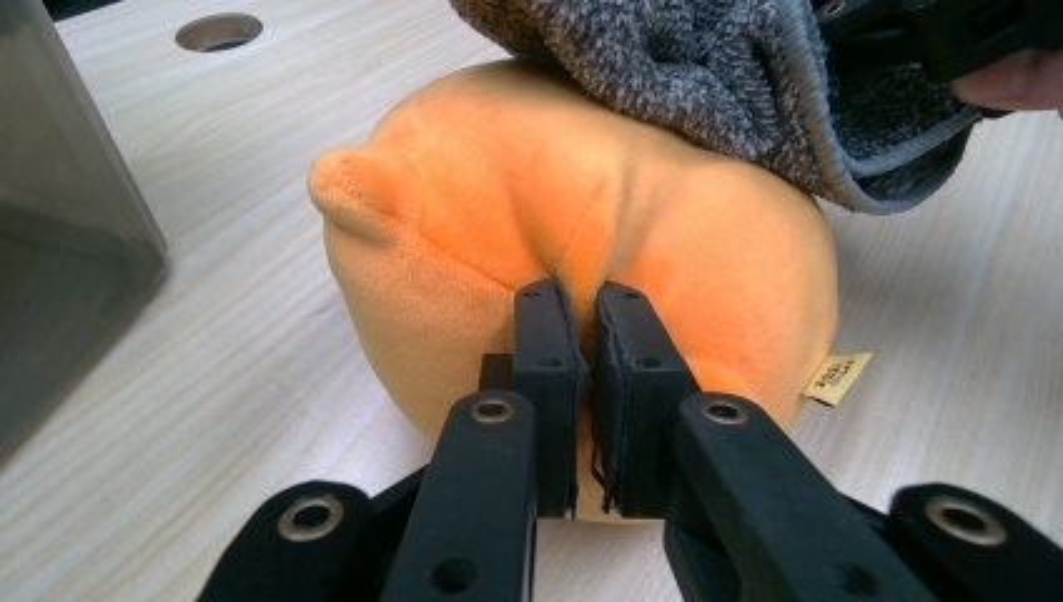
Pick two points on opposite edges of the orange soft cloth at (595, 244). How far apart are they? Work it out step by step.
Physical span ~ 12.1 cm
Endpoints: (329, 252), (830, 238)
Apparent span = sqrt((830 - 329)**2 + (252 - 238)**2) = 501 px
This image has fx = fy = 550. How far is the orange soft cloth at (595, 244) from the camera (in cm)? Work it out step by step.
Depth = focal length * physical span / apparent span = 550 * 12.1 / 501 = 13.3 cm
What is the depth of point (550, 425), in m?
0.079
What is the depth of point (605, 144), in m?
0.114
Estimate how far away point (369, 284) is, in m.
0.109
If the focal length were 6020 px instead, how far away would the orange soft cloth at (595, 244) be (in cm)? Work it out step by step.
Depth = focal length * physical span / apparent span = 6020 * 12.1 / 501 = 145.4 cm
